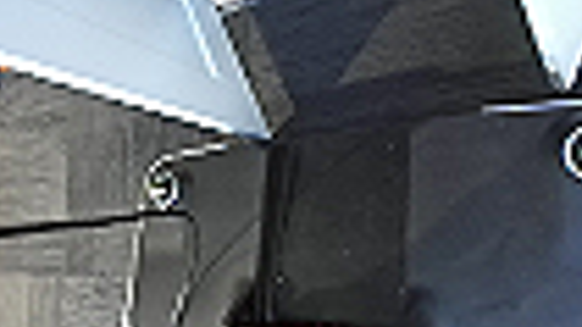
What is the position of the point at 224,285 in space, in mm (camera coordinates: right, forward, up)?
(-90, 643, -164)

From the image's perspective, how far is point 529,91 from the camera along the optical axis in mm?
762

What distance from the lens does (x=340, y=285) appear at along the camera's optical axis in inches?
23.19

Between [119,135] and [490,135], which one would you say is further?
[119,135]

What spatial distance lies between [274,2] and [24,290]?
1065 mm

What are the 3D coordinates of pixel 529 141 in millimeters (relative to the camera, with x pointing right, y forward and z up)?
(240, 500, 22)

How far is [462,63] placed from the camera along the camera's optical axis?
2.684 ft

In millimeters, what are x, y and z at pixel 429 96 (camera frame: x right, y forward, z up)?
(236, 841, 113)

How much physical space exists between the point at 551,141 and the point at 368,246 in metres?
0.227

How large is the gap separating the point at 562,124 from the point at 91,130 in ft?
3.718

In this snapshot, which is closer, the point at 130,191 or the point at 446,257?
the point at 446,257

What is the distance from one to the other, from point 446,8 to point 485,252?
50.5 cm

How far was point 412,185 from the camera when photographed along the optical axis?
1.801 ft

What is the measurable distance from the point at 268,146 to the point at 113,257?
692 mm

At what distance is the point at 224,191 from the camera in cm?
68.8

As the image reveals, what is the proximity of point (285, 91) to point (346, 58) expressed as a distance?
145mm

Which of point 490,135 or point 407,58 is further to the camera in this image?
point 407,58

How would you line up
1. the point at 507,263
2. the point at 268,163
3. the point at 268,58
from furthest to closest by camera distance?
the point at 268,58, the point at 268,163, the point at 507,263

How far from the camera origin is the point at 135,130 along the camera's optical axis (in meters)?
1.195

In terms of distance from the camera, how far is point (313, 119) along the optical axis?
957 millimetres

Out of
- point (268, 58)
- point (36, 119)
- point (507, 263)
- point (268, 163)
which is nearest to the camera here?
point (507, 263)

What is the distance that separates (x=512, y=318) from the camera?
46.4cm

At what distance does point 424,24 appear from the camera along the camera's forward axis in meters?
0.862
